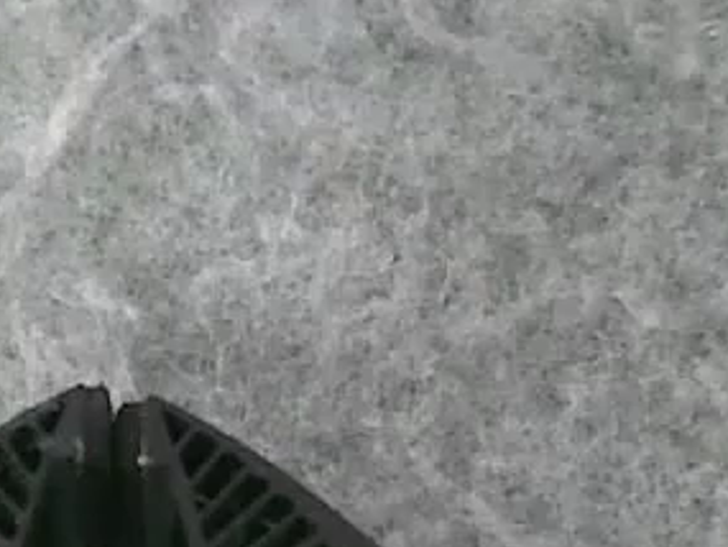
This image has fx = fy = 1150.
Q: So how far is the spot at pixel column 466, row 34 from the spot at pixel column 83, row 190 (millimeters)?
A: 53
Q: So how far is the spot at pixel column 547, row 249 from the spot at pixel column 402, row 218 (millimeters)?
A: 19
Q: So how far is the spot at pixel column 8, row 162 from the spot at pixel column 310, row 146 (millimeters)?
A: 38
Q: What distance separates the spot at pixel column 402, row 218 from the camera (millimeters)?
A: 147
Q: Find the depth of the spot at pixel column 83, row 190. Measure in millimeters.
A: 140
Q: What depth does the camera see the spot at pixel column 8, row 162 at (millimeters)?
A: 139
